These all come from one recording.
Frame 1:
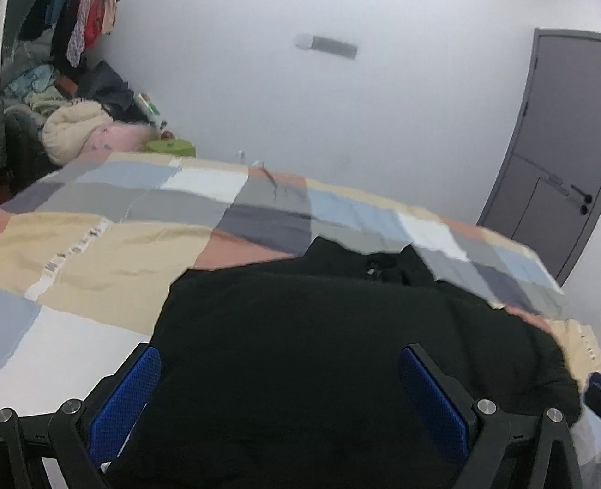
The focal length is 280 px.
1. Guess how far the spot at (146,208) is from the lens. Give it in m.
From the viewpoint of this photo, the spot at (146,208) is 0.50 m away.
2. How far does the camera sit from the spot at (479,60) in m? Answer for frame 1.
The spot at (479,60) sits 1.25 m from the camera.
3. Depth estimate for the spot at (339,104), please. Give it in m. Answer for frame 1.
The spot at (339,104) has a depth from the camera of 1.50 m.
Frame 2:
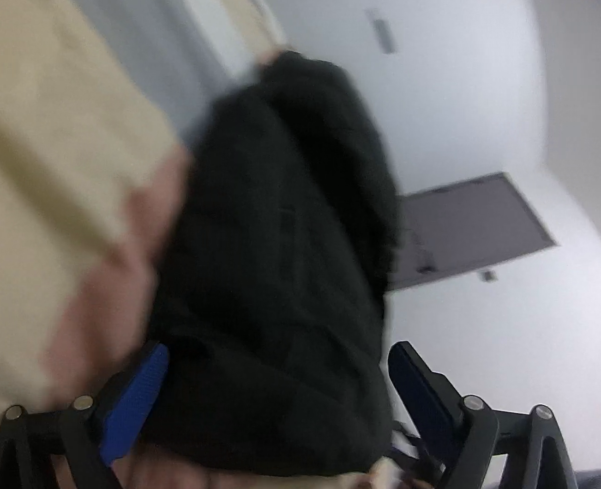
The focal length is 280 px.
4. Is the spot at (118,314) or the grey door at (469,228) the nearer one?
From the camera's viewpoint, the closer of the spot at (118,314) and the grey door at (469,228) is the spot at (118,314).
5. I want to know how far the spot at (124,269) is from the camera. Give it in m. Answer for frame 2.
The spot at (124,269) has a depth from the camera of 0.10 m.
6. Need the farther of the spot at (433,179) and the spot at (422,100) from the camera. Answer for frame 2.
Between the spot at (433,179) and the spot at (422,100), the greater distance from the camera belongs to the spot at (433,179).
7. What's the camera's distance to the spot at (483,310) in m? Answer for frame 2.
The spot at (483,310) lies at roughly 1.48 m from the camera.
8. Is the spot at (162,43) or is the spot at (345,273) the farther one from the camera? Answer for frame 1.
Of the spot at (162,43) and the spot at (345,273), the more distant from the viewpoint is the spot at (162,43).
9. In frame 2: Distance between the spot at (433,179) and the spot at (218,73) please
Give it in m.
A string stretched from the spot at (433,179) to the spot at (218,73) would measure 2.41 m.
